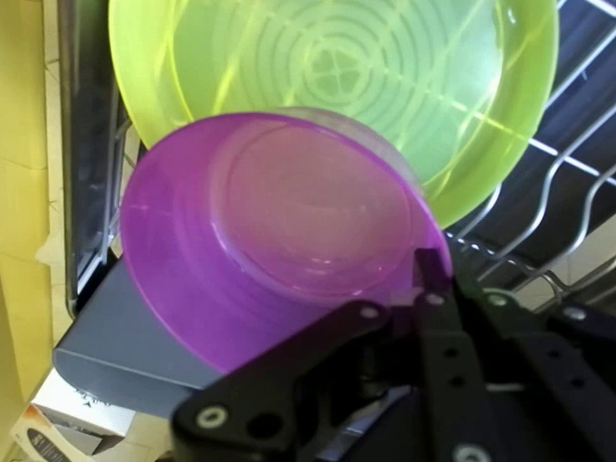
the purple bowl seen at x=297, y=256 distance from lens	0.205 meters
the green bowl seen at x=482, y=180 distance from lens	0.223 meters
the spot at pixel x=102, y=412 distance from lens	0.508 meters
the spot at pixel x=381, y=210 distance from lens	0.183 meters
